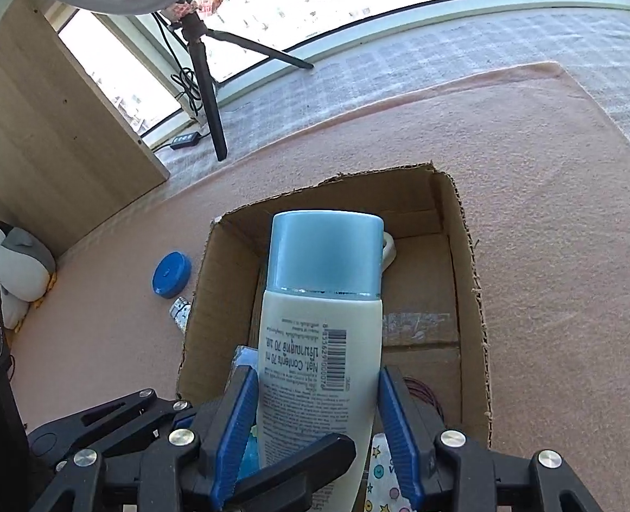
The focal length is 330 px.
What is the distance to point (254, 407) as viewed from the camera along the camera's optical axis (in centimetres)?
10.7

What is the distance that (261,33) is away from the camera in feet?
1.465

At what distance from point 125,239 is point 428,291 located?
0.434 meters

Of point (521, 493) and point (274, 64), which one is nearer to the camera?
point (521, 493)

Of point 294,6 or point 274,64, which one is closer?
point 294,6

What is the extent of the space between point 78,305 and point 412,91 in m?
0.557

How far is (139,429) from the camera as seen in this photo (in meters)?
0.110

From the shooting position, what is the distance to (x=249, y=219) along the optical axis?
244mm

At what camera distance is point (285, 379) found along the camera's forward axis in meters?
0.110

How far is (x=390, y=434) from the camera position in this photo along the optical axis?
0.089m

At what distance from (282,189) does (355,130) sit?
0.320 ft

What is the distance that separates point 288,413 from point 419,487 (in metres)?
0.058

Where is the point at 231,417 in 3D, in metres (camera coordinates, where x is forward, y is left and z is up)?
(0.085, 0.024, -0.046)

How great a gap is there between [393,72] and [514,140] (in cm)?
19.0

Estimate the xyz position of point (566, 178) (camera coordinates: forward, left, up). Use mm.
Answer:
(203, -196, 66)

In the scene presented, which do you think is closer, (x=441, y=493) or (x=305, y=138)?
(x=441, y=493)

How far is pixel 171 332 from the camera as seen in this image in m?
0.304

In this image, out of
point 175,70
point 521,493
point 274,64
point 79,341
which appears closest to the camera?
point 521,493

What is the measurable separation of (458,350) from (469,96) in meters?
0.252

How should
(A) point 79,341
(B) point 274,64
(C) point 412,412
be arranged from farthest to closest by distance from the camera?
(B) point 274,64, (A) point 79,341, (C) point 412,412

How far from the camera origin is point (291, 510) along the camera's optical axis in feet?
0.252

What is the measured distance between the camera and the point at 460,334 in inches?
7.25

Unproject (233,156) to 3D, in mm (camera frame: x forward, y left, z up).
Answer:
(410, 104, 129)
